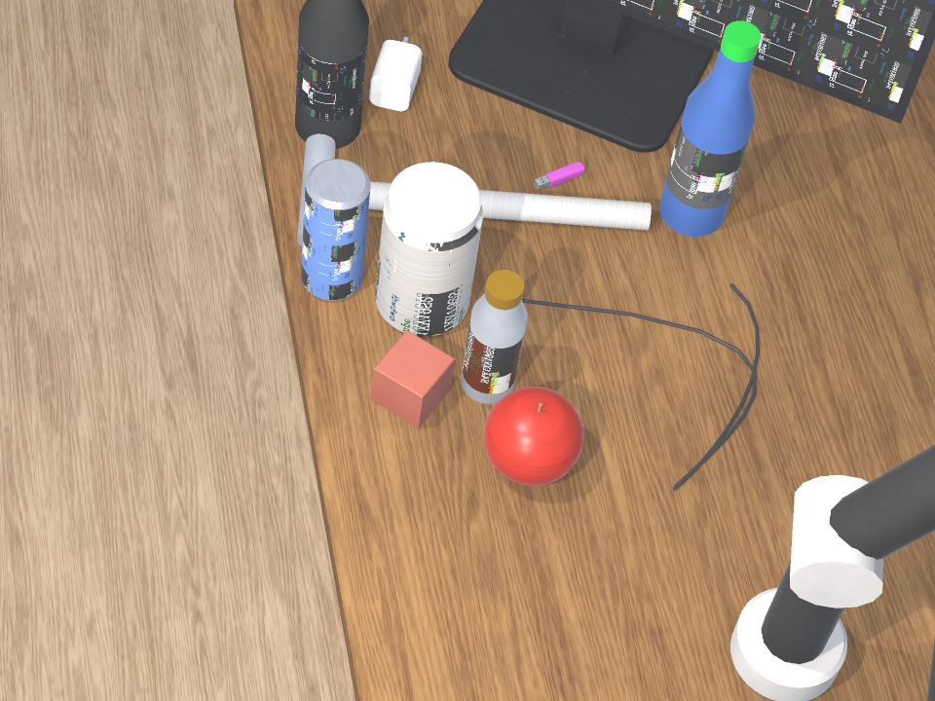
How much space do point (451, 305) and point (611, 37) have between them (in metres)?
0.358

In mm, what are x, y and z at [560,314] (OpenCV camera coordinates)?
(80, -31, 1834)

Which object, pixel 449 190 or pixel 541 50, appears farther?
pixel 541 50

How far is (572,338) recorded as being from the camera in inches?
71.70

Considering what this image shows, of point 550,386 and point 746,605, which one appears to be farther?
point 550,386

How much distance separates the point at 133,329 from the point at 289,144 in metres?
0.737

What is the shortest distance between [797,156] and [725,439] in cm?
32.9

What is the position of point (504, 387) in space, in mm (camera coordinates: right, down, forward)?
(31, 30, 1760)

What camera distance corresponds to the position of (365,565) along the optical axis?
1.678 m

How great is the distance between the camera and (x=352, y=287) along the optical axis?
1.811 m

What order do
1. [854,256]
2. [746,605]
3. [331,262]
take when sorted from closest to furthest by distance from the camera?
[746,605] < [331,262] < [854,256]

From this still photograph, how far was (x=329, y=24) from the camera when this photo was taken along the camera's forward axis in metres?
1.791

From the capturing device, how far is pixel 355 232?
1746 millimetres

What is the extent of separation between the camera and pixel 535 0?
2030mm

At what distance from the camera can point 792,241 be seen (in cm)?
190.4

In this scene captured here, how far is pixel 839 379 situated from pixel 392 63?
492 mm

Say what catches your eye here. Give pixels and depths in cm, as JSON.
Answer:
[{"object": "can", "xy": [334, 229], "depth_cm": 173.3}, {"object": "plug", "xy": [560, 175], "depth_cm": 190.9}]

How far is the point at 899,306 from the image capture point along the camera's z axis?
1.874 m
